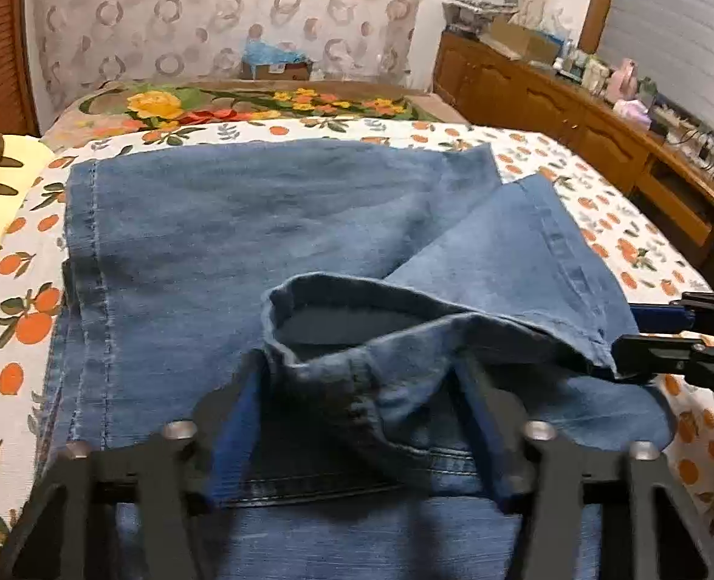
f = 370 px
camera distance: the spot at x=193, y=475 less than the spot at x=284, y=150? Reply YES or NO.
YES.
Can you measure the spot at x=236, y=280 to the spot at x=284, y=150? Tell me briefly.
I'd say 66 millimeters.
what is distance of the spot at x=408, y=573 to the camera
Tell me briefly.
Its depth is about 100 millimeters.
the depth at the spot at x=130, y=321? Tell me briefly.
Somewhere near 144 millimeters.
